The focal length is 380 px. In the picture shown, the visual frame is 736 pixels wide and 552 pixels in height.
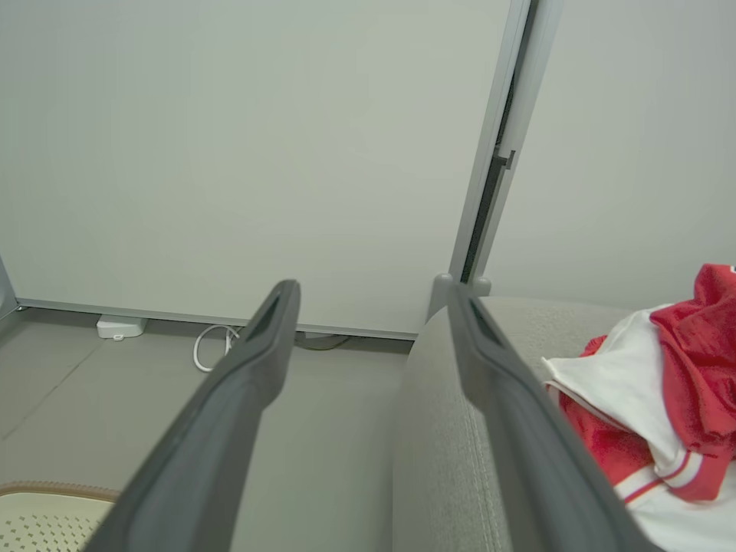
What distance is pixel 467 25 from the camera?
0.553m

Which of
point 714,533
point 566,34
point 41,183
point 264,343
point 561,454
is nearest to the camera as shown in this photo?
point 561,454

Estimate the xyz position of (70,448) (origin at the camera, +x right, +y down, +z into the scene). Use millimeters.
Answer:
(-487, 284, 601)

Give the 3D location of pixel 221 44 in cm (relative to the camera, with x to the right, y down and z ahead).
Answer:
(-22.7, -35.9, 57.1)

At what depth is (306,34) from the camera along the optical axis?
56.3 centimetres

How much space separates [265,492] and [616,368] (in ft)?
1.758

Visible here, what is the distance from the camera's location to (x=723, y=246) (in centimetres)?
71.1

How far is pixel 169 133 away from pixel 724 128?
0.955 meters

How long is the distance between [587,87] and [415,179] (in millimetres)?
314

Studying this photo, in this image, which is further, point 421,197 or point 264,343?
point 421,197

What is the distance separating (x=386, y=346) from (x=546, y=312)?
1.659ft

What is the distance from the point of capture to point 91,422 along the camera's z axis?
651mm

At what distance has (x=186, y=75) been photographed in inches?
23.34

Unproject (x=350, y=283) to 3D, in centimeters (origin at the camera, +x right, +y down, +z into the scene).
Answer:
(-3.8, 1.5, 78.2)

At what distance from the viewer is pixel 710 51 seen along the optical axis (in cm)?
54.4

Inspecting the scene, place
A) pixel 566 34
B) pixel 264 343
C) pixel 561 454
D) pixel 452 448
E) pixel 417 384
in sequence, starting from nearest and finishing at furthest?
1. pixel 561 454
2. pixel 264 343
3. pixel 452 448
4. pixel 417 384
5. pixel 566 34

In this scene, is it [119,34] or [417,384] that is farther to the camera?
[119,34]

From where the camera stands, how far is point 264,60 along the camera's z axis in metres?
0.581

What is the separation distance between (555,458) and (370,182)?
64.8cm

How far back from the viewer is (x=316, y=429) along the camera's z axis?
691 mm

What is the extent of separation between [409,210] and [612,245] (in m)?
0.416

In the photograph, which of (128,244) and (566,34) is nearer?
(566,34)

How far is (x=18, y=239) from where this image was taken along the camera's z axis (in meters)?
0.736
